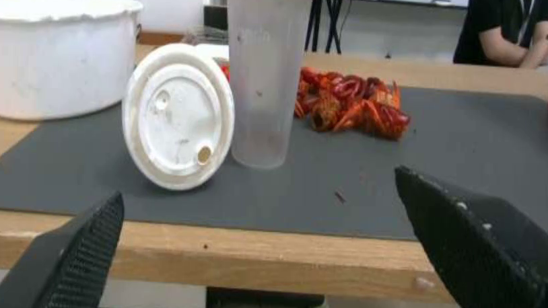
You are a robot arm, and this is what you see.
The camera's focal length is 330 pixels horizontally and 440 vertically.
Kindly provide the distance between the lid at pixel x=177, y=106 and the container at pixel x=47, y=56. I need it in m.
About 0.191 m
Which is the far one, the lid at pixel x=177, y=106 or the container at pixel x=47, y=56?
The container
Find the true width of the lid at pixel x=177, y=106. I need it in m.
About 0.088 m
